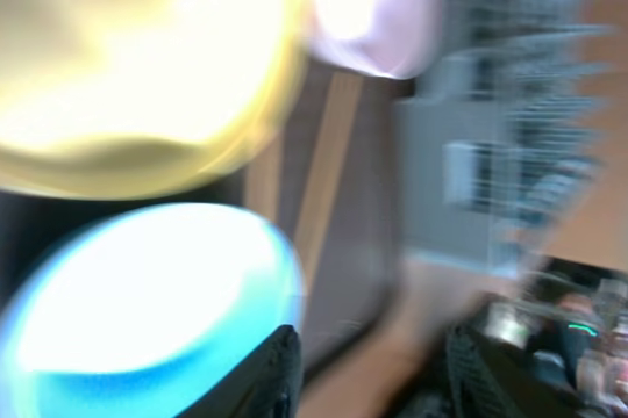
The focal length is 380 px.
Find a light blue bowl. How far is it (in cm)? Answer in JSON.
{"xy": [136, 303], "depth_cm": 19.0}
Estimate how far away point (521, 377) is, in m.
0.065
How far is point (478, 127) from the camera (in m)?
0.309
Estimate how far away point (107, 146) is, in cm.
16.9
